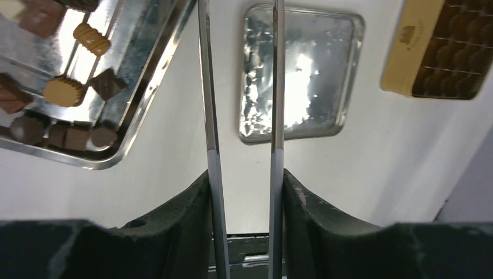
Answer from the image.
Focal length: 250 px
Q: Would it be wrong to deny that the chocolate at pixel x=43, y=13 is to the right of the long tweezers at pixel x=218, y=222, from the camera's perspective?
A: No
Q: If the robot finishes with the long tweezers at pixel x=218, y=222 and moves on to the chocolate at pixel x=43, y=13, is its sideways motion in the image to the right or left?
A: Left
